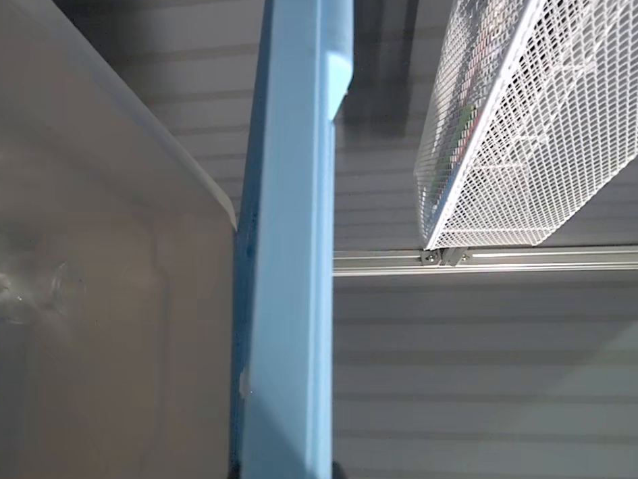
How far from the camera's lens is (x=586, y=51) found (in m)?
0.220

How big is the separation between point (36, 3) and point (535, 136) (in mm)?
266

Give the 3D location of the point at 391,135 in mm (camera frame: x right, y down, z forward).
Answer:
(80, -111, 524)

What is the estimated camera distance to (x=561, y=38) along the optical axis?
0.212 metres

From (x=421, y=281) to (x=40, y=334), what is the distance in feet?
2.173

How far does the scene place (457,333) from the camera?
0.840 metres

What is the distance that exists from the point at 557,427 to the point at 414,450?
0.234 metres

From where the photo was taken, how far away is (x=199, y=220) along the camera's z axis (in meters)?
0.356

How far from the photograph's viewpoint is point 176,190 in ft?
0.974

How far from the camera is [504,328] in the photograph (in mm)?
836

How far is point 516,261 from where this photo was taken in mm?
846

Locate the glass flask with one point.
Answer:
(7, 280)

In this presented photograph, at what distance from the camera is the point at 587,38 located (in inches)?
8.36

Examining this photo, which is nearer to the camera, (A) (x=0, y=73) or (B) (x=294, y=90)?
(B) (x=294, y=90)

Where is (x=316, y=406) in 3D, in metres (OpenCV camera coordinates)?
(-0.001, 0.024, 0.071)

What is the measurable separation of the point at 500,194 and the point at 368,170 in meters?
0.259

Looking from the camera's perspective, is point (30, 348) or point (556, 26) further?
point (30, 348)

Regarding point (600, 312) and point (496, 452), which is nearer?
point (496, 452)
